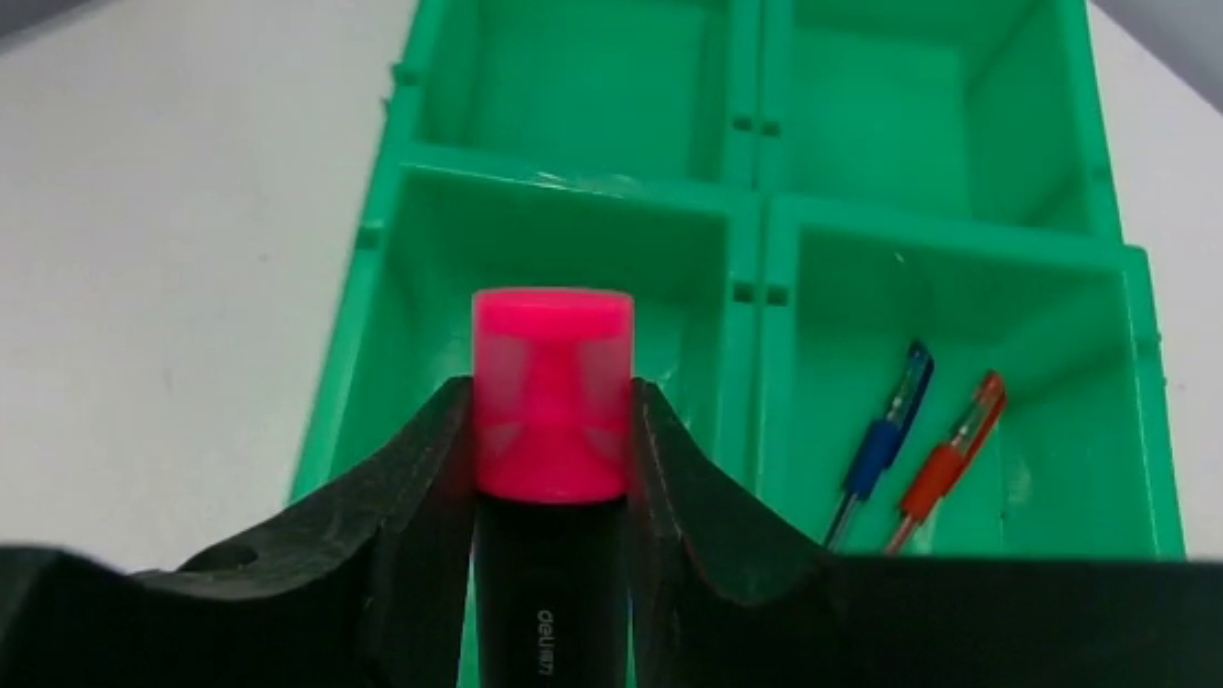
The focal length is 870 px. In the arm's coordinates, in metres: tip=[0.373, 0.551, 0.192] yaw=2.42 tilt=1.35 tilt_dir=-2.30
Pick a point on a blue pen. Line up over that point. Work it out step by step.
Blue pen: pixel (882, 442)
Going straight down, the gripper lands at: (551, 402)
Gap right in the picture: about 0.119 m
Gap up in the picture: about 0.043 m, after correcting for the viewing angle (in raw pixels, the point is below the landing spot)
Picture right, in the arm's axes = (cos(yaw), sin(yaw)) = (cos(2.42), sin(2.42)) = (-0.751, 0.661)
Picture up, in the arm's axes = (-sin(yaw), cos(yaw)) = (-0.661, -0.751)
Move = gap right * picture right + gap up * picture up = 0.119 * (-0.751, 0.661) + 0.043 * (-0.661, -0.751) = (-0.118, 0.046) m
New position = tip + move = (0.373, 0.551) + (-0.118, 0.046) = (0.255, 0.597) m
Length of the move = sqrt((-0.118)^2 + 0.046^2) = 0.127 m
Already lined up (within 0.02 m)? 0.127 >= 0.02, so no
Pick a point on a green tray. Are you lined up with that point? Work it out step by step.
Green tray: pixel (827, 148)
Going straight down, the gripper lands at: (551, 402)
Gap right in the picture: about 0.117 m
Gap up in the picture: about 0.176 m
Picture right, in the arm's axes = (cos(yaw), sin(yaw)) = (cos(2.42), sin(2.42)) = (-0.751, 0.661)
Picture up, in the arm's axes = (-sin(yaw), cos(yaw)) = (-0.661, -0.751)
Move = gap right * picture right + gap up * picture up = 0.117 * (-0.751, 0.661) + 0.176 * (-0.661, -0.751) = (-0.204, -0.055) m
New position = tip + move = (0.373, 0.551) + (-0.204, -0.055) = (0.169, 0.496) m
Length of the move = sqrt((-0.204)^2 + (-0.055)^2) = 0.211 m
Lined up (within 0.02 m)? 0.211 >= 0.02, so no
